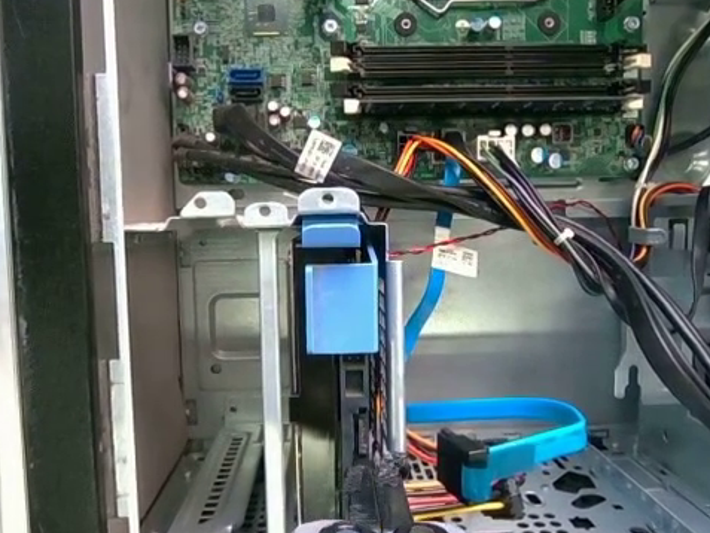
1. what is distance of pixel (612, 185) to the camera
Around 322 mm.
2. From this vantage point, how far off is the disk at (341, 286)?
Estimated at 170 mm.
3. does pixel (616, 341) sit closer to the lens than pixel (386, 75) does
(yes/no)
no
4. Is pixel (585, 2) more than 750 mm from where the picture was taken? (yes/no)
no
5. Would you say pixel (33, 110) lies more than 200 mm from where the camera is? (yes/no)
no
